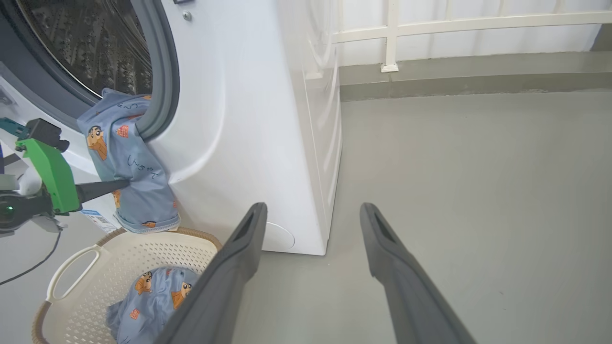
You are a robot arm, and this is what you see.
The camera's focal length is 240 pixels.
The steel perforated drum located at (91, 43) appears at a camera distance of 0.50 m.
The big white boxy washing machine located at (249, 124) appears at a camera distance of 0.27 m.
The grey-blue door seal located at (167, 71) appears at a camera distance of 0.27 m.
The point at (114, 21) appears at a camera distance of 0.55 m.
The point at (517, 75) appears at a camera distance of 0.81 m.
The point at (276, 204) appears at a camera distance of 0.37 m.
